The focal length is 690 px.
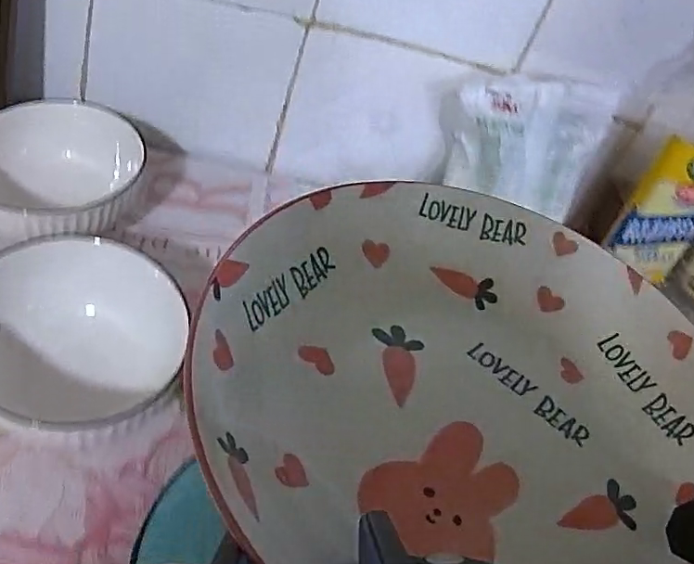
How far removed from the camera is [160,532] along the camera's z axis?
272 mm

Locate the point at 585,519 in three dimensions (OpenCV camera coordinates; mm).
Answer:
(73, 70, 192)

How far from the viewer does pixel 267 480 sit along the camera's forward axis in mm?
154

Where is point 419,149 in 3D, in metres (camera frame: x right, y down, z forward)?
(0.056, -0.102, 0.526)

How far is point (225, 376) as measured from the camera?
0.540 feet

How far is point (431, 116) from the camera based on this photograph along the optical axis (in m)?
0.51

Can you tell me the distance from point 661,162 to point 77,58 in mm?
426

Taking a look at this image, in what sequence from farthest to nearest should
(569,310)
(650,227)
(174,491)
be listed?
(650,227)
(174,491)
(569,310)

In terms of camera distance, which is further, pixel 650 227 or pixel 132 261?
pixel 650 227

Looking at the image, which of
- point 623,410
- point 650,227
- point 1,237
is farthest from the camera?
point 650,227

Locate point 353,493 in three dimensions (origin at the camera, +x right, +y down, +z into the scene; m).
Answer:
(0.002, 0.054, 0.172)

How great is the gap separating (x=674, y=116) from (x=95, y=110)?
0.41 m

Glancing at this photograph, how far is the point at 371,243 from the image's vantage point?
22.8 cm

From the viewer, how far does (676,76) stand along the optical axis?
0.46m

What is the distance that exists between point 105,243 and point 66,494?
0.430 feet

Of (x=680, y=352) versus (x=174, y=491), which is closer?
(x=680, y=352)

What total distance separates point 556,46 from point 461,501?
381mm

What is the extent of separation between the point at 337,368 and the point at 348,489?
3.8 cm

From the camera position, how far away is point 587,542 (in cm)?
18.6

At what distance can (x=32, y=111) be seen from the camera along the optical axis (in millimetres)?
419

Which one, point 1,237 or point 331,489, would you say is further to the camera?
point 1,237

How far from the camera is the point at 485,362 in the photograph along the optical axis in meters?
0.22

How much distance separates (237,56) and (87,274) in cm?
20.5
